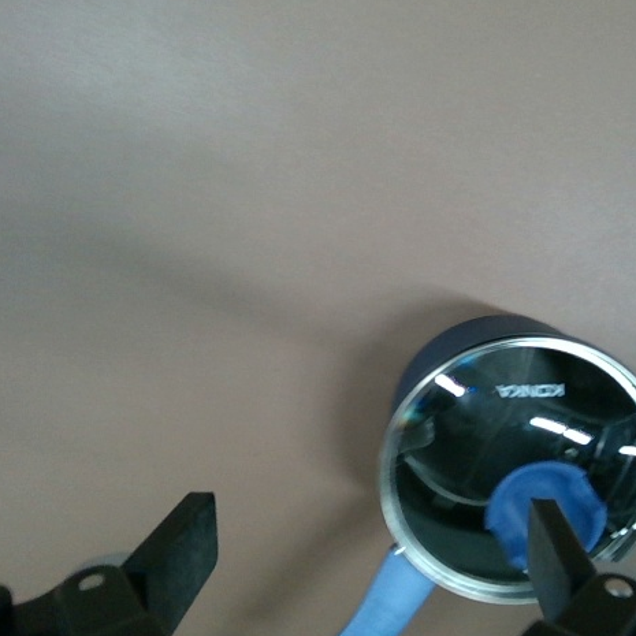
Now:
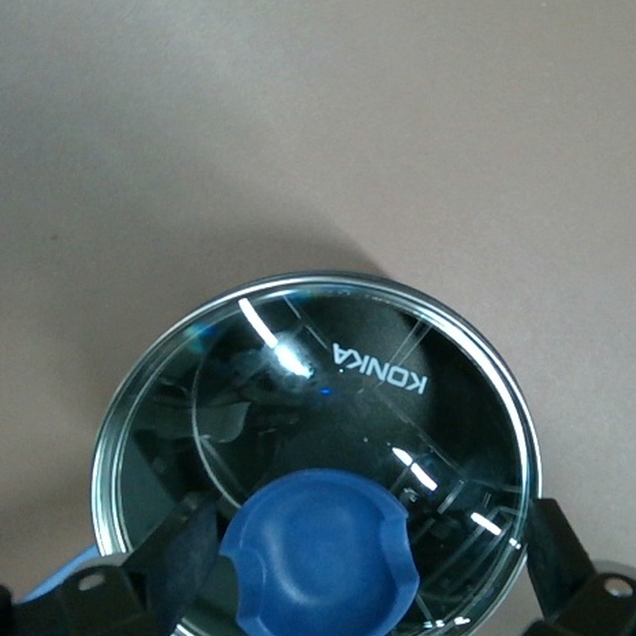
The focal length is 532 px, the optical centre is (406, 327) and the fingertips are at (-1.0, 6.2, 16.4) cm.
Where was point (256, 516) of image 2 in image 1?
[499, 503]
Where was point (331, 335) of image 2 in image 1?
[494, 381]
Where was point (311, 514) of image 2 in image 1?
[526, 491]
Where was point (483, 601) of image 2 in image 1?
out of view
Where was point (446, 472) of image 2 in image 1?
[593, 429]
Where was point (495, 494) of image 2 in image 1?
[633, 428]
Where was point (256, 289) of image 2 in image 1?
[437, 372]
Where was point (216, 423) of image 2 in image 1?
[432, 454]
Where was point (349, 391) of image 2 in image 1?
[517, 411]
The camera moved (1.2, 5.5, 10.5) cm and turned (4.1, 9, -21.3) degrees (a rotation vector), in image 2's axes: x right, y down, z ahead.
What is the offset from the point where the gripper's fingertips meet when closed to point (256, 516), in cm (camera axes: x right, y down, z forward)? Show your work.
In image 1: (499, 503)
Lens distortion: small
Without the rotation = (499, 503) rotated by (-4.1, -9, 21.3) degrees = (339, 552)
Disparity in x = 339 − 256 = 83 px
Pixels from centre = 339 − 406 = -67 px
Depth = (focal length × move right − pixels from centre × move ahead) ÷ disparity = (532 × 1.2 − (-67) × 10.5) ÷ 83 = (638.4 − (-703.5)) ÷ 83 = 1341.9 ÷ 83 = 16.2 cm
Right of the camera = (x − centre x) × depth ÷ focal length = (256 − 406) × 16.2 ÷ 532 = -4.6 cm
Down from the camera = (y − centre y) × depth ÷ focal length = (516 − 327) × 16.2 ÷ 532 = 5.8 cm
From the fingertips = (right, down, depth) − fingertips = (-4.6, 5.8, 16.2) − (-1.0, 6.2, 16.4) = (-3.6, -0.4, -0.2) cm
Between the fingers? maybe
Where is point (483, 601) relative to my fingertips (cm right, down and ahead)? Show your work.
In image 1: out of view, so can't triangulate
Estimated depth ≈ 22.4 cm
Right of the camera = (x − centre x) × depth ÷ focal length = (483 − 406) × 22.4 ÷ 532 = 3.2 cm
Down from the camera = (y − centre y) × depth ÷ focal length = (601 − 327) × 22.4 ÷ 532 = 11.5 cm
From the fingertips = (right, down, depth) − fingertips = (3.2, 11.5, 22.4) − (-1.0, 6.2, 16.4) = (4.2, 5.3, 6.0) cm
Between the fingers? no
